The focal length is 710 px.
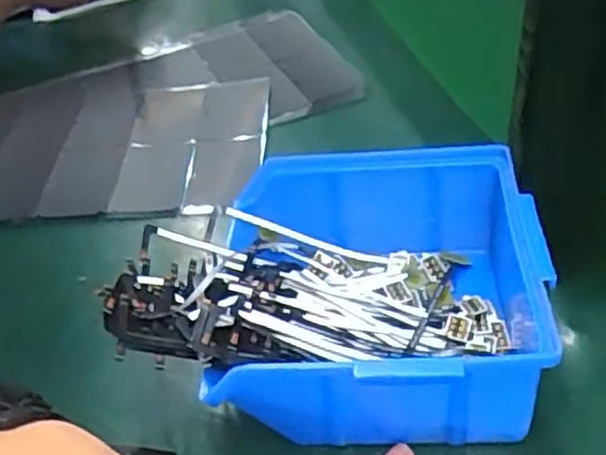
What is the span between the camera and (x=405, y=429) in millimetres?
286

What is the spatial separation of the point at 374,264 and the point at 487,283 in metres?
0.057

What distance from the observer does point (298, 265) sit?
1.088 ft

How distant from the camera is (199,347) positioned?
0.282 m

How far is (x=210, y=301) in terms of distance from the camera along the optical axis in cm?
29.9

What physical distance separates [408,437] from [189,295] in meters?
0.109

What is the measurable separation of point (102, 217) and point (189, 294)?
0.497 feet

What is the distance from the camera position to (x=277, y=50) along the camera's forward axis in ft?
1.841

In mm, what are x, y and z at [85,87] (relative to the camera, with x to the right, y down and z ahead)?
(-169, -109, 548)

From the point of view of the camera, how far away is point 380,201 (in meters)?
0.354

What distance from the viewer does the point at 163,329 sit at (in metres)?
0.286

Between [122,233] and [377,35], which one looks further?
[377,35]

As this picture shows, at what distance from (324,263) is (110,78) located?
0.994 feet

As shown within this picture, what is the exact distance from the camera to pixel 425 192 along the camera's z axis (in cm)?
34.8

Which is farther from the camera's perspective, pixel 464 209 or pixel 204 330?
pixel 464 209

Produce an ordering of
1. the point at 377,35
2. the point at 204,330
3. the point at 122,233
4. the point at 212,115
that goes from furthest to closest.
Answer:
the point at 377,35, the point at 212,115, the point at 122,233, the point at 204,330

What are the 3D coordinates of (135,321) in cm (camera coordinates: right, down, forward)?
(-6.7, 3.8, 28.4)

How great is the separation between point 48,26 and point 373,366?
20.72 inches

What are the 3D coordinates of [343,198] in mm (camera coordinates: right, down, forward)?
(20, -15, 354)

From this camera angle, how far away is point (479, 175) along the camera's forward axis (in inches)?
13.31

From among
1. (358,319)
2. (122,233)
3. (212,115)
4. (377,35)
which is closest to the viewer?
(358,319)

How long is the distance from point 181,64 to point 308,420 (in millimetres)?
345

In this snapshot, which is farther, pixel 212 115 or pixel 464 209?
pixel 212 115
